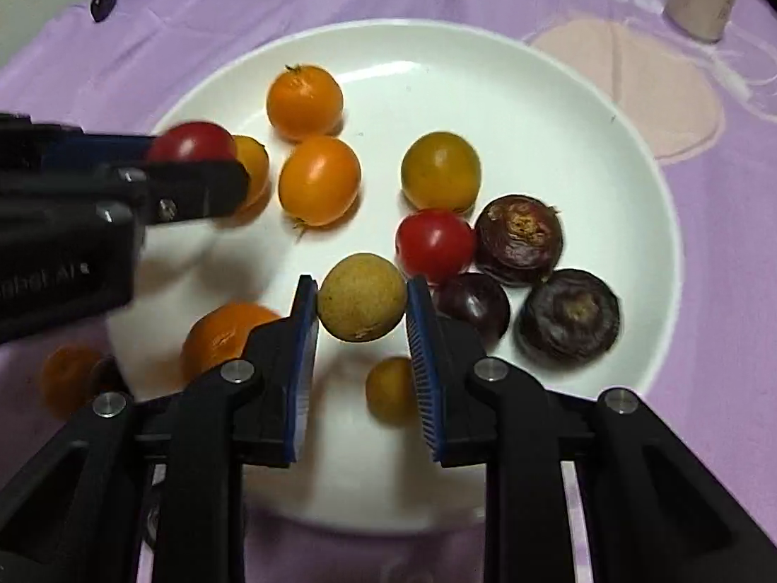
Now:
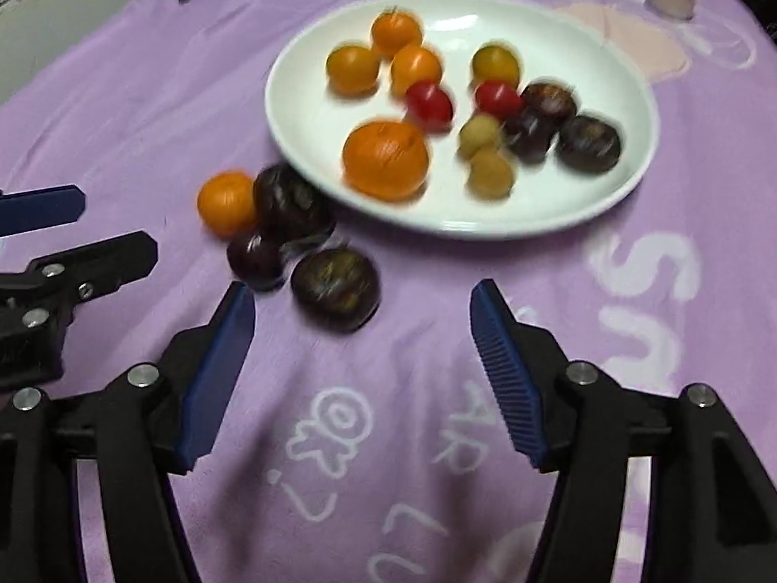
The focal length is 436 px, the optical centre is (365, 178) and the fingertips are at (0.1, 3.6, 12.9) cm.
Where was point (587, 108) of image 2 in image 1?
[577, 250]
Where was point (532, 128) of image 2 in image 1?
[487, 304]
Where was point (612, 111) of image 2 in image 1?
[618, 241]
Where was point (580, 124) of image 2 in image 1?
[561, 294]
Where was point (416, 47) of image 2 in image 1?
[323, 139]
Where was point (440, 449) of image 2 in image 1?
out of view
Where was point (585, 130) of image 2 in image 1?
[566, 309]
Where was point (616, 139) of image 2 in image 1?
[610, 322]
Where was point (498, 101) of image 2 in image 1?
[434, 250]
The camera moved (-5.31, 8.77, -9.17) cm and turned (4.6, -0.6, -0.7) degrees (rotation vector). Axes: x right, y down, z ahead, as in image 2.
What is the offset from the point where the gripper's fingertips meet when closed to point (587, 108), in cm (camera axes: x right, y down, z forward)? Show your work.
Match in image 1: (577, 250)
Lens distortion: large, but it mostly cancels out here
Corrected for the turn = (577, 250) rotated by (-4.6, 0.6, 0.7) degrees = (585, 290)
Parallax in y = 290 - 108 = 182 px
Pixels from centre = 290 - 178 = 112 px
Depth = (focal length * move down - pixels from centre * move ahead) / parallax = (436 * 8.77 - 112 * (-9.17)) / 182 = (3823.72 - (-1027.04)) / 182 = 4850.76 / 182 = 26.7 cm
Right of the camera: about 15.2 cm
Down from the camera: about -4.7 cm
From the fingertips = (right, down, depth) - fingertips = (15.2, -4.7, 26.7) - (0.1, 3.6, 12.9) = (15.1, -8.3, 13.8) cm
If I closed now, would that point be between the fingertips? no
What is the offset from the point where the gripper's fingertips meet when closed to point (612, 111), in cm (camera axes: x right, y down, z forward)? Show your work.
Match in image 1: (618, 241)
Lens distortion: too large to triangulate
Depth: about 26.0 cm
Right of the camera: about 16.8 cm
Down from the camera: about -4.5 cm
From the fingertips = (right, down, depth) - fingertips = (16.8, -4.5, 26.0) - (0.1, 3.6, 12.9) = (16.7, -8.1, 13.1) cm
If I closed now, would that point be between the fingertips? no
